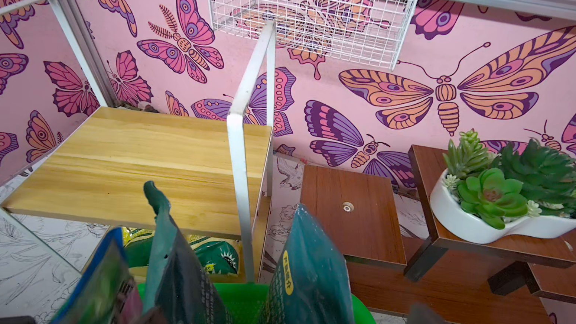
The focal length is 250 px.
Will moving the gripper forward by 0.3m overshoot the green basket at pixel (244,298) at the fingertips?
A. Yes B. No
A. Yes
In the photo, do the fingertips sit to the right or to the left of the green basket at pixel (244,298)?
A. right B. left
A. right
